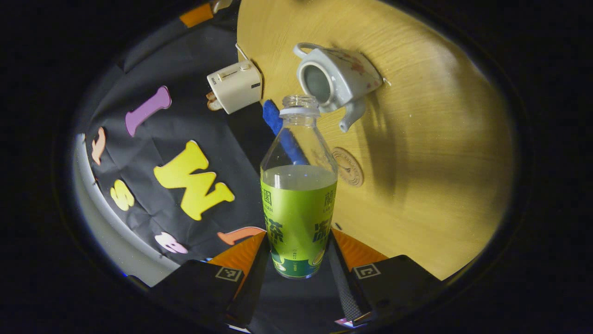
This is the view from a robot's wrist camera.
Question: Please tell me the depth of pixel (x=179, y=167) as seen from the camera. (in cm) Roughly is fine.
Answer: About 51 centimetres

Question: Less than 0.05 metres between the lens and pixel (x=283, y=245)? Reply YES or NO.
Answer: NO

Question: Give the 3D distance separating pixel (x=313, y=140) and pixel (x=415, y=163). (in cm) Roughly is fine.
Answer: About 14 centimetres

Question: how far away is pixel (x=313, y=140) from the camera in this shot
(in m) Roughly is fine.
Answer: About 0.10 metres

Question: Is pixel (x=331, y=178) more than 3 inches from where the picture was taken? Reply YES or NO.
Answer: YES

